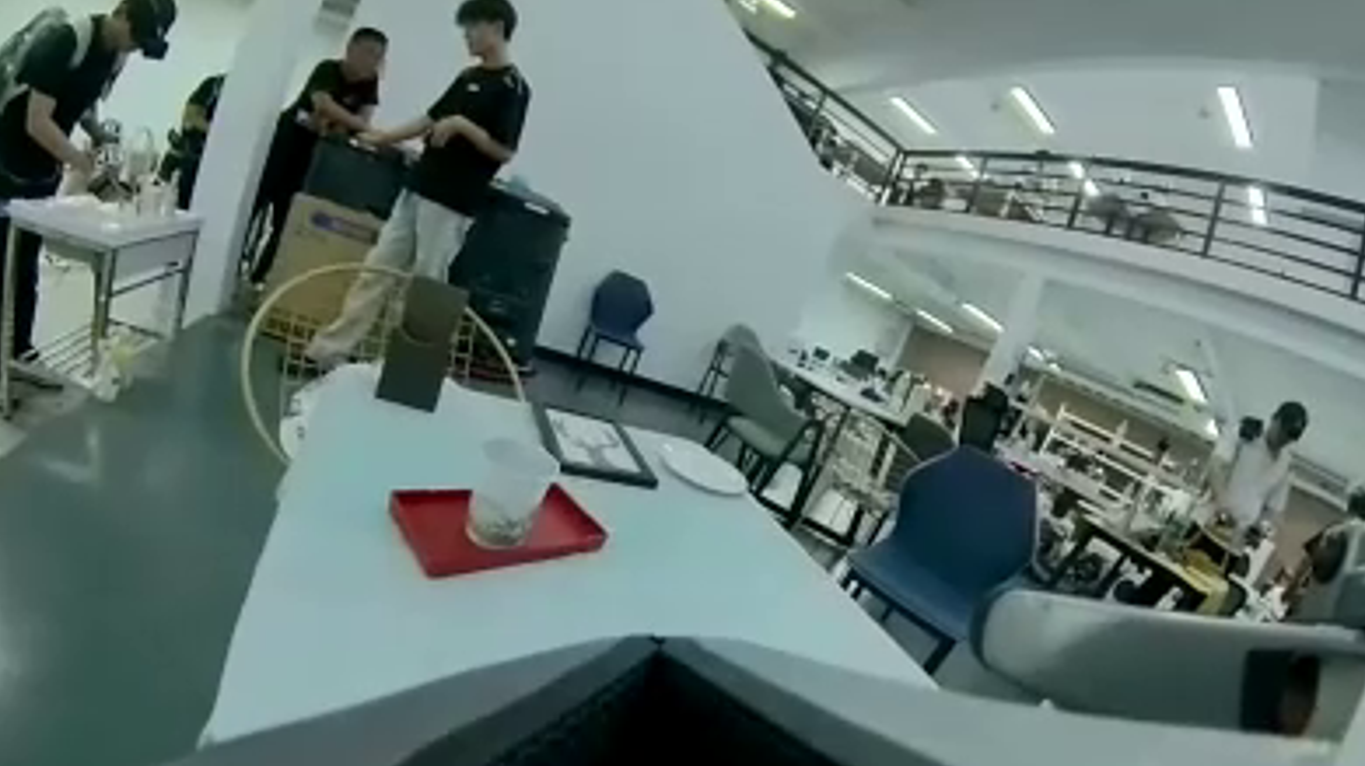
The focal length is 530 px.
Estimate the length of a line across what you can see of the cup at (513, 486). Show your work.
Actual size ≈ 9.7 cm
Endpoints: (497, 547), (525, 442)
Size in the image = √((525 - 497)² + (547 - 442)²) = 109 px
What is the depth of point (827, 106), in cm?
510.7
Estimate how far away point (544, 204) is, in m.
2.68
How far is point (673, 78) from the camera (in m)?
3.32
